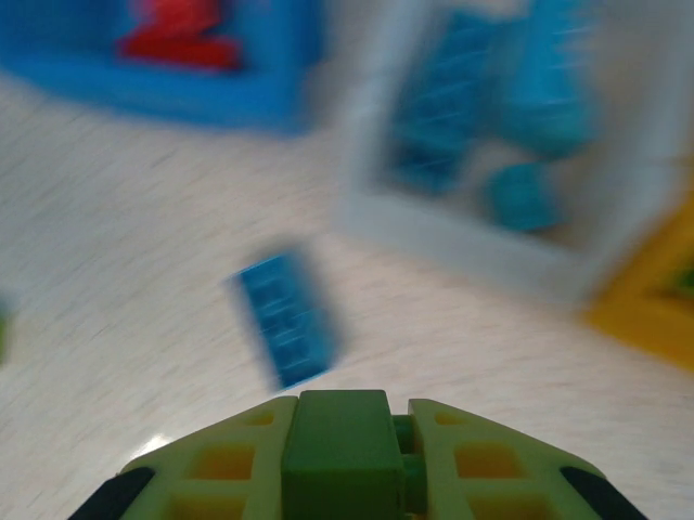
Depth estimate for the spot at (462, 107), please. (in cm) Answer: 19.3 cm
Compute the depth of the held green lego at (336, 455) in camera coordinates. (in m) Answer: 0.065 m
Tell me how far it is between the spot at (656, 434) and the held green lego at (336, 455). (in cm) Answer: 22.2 cm
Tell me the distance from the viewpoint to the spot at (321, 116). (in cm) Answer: 24.6 cm
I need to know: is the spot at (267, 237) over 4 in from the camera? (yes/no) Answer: yes
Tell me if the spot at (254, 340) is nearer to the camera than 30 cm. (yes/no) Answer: yes
